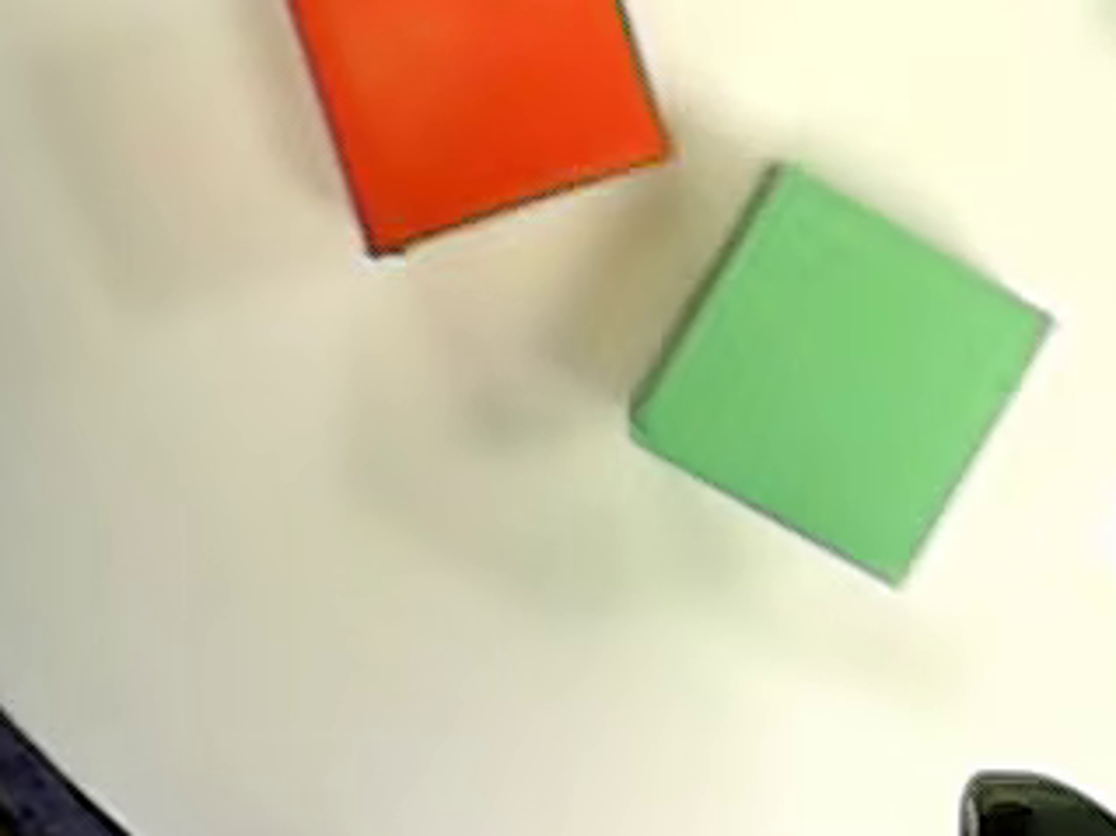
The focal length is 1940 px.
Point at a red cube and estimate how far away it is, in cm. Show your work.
Position in the image: (477, 64)
Endpoints: (325, 103), (620, 5)
Size in the image = √((620 - 325)² + (103 - 5)²) = 311 px
True size ≈ 2.1 cm
Depth = focal length · true size / size in the image = 1940 · 2.1 / 311 = 13.1 cm
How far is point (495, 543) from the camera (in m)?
0.15
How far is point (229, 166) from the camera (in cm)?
14.5
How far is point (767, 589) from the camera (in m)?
0.15
